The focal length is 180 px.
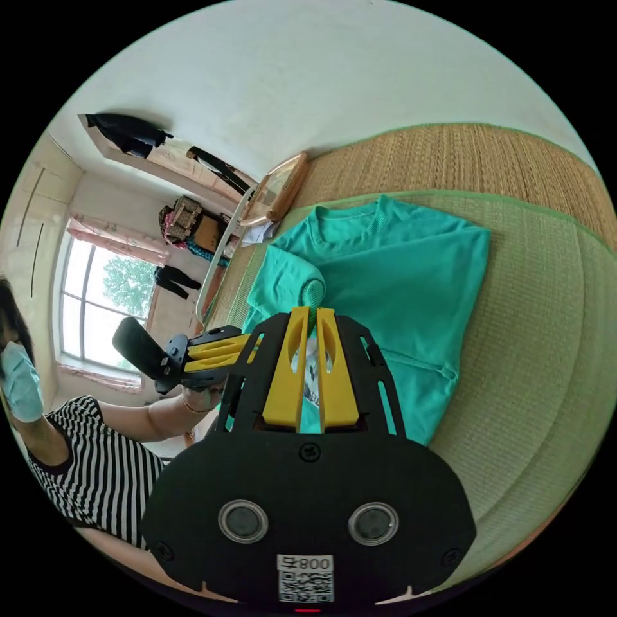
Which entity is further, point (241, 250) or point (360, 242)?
point (241, 250)

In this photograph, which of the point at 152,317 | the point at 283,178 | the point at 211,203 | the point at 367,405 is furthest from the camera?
the point at 152,317

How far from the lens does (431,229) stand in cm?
29.7

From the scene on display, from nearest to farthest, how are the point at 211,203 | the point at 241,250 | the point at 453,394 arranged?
1. the point at 453,394
2. the point at 241,250
3. the point at 211,203

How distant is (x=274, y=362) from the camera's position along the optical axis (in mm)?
79

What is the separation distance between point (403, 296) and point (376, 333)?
86mm

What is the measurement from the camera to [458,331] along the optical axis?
23.0 centimetres

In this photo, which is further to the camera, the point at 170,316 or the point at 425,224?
the point at 170,316

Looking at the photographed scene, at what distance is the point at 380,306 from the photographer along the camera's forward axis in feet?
1.051

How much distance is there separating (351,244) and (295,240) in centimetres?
24.8

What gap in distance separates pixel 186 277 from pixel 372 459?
3.813 meters

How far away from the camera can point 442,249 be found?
27.3 cm

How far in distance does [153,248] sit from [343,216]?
3.457m

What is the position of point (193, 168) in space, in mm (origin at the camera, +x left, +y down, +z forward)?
(1239, -1567, 1333)

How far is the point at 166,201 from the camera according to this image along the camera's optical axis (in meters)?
2.053

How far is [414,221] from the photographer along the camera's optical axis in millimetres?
325

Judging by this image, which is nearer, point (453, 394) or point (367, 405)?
point (367, 405)

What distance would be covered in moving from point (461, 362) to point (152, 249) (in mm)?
3828

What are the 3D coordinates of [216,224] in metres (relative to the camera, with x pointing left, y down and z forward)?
(1.447, -1.398, 2.435)

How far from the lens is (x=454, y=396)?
197mm

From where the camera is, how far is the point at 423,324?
0.263 metres

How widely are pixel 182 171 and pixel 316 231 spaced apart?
226.8 centimetres

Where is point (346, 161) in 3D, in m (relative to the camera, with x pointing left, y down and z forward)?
(-0.152, -0.583, 0.539)
